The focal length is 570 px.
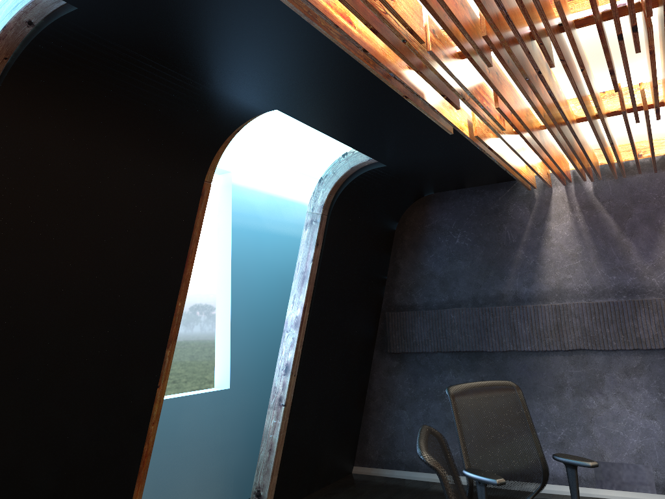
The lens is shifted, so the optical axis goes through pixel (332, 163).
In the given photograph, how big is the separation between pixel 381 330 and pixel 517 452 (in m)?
3.29

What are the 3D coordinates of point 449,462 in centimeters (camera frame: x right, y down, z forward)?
(42, 108, 206)

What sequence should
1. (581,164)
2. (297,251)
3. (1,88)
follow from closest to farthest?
(1,88)
(581,164)
(297,251)

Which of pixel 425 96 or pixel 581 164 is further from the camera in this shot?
pixel 581 164

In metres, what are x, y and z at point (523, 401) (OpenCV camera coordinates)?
(1.21, 1.50, 3.61)

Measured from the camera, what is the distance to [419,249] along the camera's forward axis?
21.8ft

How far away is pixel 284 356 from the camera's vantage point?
5.33m

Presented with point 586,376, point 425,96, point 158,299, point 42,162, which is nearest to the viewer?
point 42,162

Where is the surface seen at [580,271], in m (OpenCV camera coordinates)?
(2.49, 1.08, 5.72)

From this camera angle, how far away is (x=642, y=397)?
5.23 m

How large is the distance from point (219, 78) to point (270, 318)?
379 cm

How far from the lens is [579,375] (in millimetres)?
5523

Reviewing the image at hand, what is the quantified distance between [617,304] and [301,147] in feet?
11.7

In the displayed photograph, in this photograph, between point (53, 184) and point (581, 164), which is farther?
point (581, 164)

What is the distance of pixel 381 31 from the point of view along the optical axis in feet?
8.85

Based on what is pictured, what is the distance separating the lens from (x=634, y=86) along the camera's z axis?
4.31 metres

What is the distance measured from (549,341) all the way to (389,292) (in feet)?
5.95

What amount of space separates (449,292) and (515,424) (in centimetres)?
285

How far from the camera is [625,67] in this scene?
3145 mm

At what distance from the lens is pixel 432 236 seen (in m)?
6.59

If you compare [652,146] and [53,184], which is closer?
[53,184]

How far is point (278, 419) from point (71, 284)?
275cm

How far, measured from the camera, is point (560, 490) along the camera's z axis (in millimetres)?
5374
